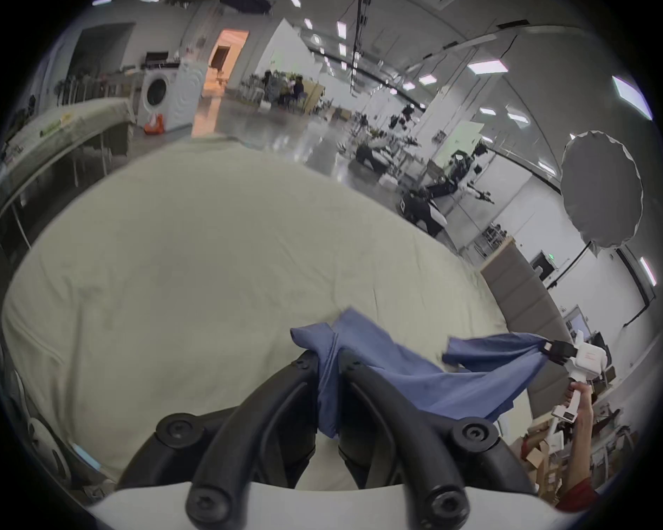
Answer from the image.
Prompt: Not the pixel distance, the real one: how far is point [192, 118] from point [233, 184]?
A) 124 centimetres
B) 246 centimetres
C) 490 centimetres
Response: B

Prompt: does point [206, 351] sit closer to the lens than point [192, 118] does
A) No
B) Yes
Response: B

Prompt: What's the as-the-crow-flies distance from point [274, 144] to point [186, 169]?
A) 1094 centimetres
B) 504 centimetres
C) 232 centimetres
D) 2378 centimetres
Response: C

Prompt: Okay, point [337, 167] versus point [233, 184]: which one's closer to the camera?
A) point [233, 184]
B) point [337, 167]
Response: A

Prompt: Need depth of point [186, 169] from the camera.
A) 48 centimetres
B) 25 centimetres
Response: A

